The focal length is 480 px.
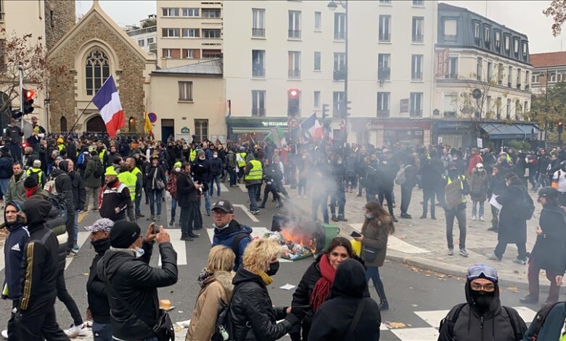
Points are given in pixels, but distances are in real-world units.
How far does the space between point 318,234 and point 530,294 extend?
349cm

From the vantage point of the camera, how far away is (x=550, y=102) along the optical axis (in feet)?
144

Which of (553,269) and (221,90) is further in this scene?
(221,90)

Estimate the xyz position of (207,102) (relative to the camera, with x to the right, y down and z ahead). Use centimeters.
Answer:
(-547, -494, 3516)

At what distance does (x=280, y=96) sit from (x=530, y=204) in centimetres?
2920

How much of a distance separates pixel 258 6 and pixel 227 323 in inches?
1358

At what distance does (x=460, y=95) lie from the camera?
3416cm

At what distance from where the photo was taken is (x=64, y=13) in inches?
1698

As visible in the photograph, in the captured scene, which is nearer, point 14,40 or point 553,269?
point 553,269

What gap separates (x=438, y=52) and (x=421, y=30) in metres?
4.91

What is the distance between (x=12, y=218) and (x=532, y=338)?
4.43 metres

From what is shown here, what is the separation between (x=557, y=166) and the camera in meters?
16.6

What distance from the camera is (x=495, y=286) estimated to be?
3.19 m

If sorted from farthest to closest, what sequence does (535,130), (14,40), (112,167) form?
(535,130)
(14,40)
(112,167)

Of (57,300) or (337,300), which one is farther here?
(57,300)

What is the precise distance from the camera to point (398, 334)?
18.6ft

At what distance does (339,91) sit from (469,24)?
1634 cm

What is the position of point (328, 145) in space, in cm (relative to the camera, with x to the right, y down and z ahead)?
(170, -94, 1806)

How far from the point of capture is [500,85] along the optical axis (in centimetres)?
3325

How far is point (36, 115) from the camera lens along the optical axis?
35594 mm

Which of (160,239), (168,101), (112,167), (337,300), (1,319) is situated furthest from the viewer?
(168,101)

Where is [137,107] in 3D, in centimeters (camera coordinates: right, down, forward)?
(-1179, -509, 3912)

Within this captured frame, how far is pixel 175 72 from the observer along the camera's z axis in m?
34.8
